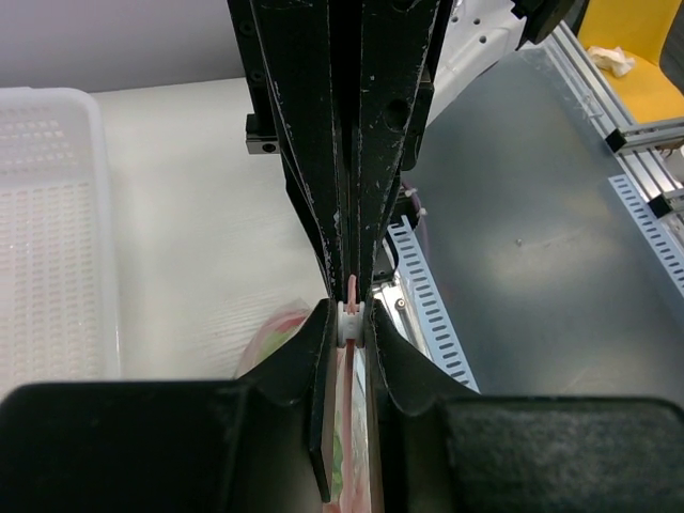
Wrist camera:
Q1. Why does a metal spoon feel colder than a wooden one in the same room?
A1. Metal conducts heat away from your hand faster than wood does.

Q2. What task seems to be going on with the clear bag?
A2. The robot seems to be handling the zip slider of a clear bag to open or close it.

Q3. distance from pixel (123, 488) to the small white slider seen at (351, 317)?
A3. 11.0 centimeters

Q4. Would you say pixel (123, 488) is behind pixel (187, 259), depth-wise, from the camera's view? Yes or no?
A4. no

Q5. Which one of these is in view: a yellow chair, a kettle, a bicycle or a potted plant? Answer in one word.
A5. Chair

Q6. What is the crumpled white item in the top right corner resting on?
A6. A yellow chair

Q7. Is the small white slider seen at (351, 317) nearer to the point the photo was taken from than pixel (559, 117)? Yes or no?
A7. yes

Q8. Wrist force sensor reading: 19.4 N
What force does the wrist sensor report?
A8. 19.4 N

